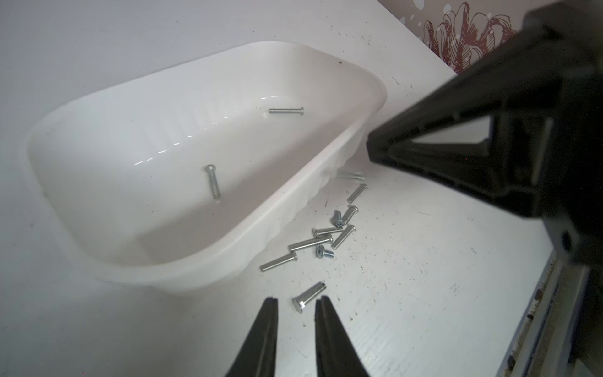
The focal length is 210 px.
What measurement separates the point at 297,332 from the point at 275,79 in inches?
9.94

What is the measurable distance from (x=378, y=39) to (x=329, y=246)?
1.579 feet

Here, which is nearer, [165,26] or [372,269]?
[372,269]

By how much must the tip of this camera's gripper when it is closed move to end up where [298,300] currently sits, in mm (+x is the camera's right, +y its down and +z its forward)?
(0, 42, 84)

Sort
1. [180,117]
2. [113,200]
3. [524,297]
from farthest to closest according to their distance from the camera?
[524,297]
[180,117]
[113,200]

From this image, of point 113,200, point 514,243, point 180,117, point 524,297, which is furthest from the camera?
point 514,243

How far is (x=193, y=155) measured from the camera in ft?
0.692

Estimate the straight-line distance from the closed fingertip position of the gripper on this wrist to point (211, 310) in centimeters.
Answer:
10.0

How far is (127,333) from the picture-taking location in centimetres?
14.1

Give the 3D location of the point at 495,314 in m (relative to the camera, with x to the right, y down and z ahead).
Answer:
(0.213, 0.131, 0.227)

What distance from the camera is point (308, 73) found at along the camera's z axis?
0.251 meters

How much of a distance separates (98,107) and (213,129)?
9.5 cm

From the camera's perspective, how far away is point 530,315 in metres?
0.258

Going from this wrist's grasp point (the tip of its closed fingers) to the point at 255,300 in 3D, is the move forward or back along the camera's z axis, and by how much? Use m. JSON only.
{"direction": "forward", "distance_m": 0.075}

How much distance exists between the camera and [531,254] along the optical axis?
0.286 m

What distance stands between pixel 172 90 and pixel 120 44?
16.2 cm

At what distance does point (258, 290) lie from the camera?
6.88 inches

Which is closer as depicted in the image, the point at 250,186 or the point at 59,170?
the point at 59,170

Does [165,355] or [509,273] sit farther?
[509,273]

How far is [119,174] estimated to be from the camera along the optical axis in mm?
176

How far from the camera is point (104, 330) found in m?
0.139

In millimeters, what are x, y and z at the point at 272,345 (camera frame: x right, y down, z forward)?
(-9, 54, 76)

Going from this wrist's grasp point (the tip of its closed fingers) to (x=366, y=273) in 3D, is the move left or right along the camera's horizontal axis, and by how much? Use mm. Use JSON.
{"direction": "right", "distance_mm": 67}

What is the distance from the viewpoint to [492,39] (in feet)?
1.627

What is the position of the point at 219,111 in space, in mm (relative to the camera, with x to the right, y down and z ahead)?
(-87, -76, 234)

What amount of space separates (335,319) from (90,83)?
1.035 feet

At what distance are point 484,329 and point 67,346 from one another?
349 mm
